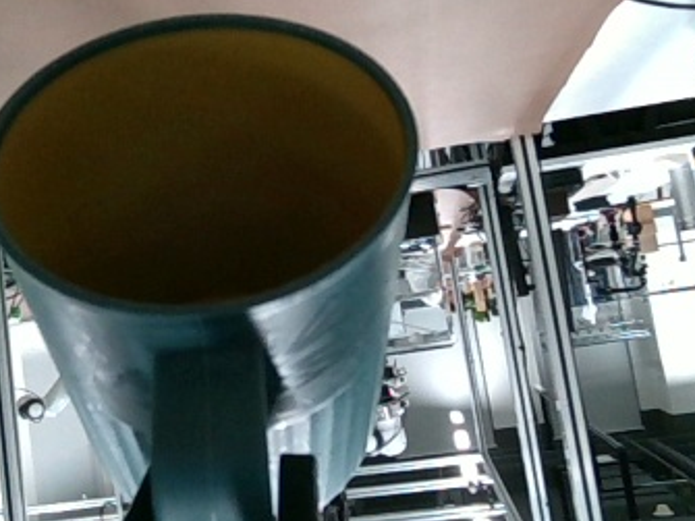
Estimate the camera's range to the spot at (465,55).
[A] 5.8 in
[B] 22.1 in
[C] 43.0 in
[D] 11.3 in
C
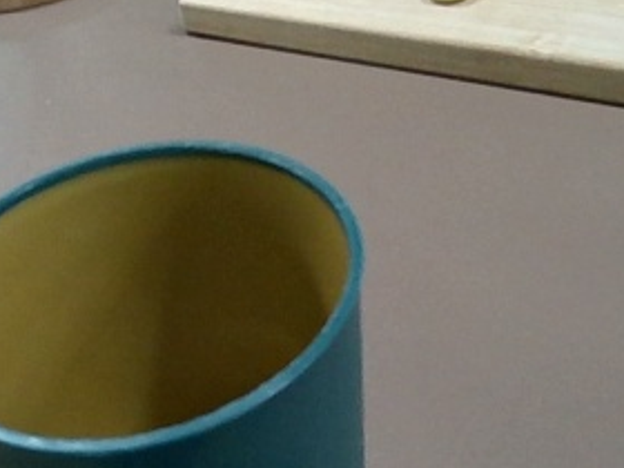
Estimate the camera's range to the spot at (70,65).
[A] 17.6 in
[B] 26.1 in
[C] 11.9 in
A
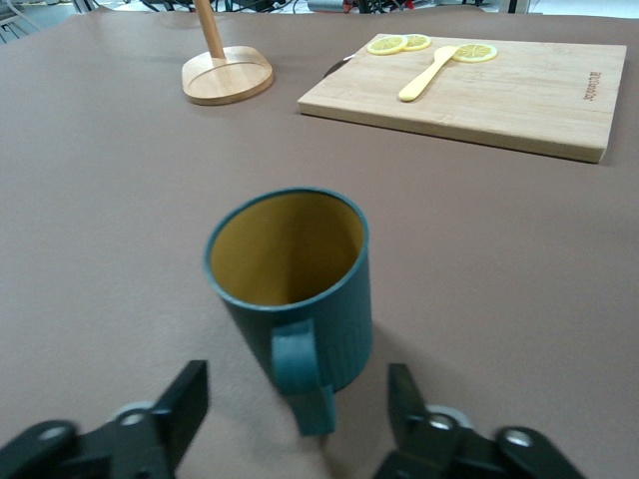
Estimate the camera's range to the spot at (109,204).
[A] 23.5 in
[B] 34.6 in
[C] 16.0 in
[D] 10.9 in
C
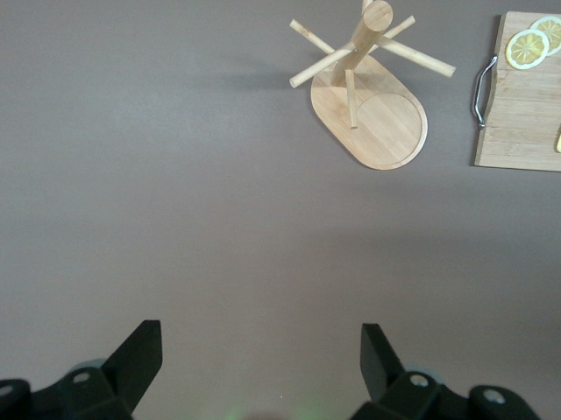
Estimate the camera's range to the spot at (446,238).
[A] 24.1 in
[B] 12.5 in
A
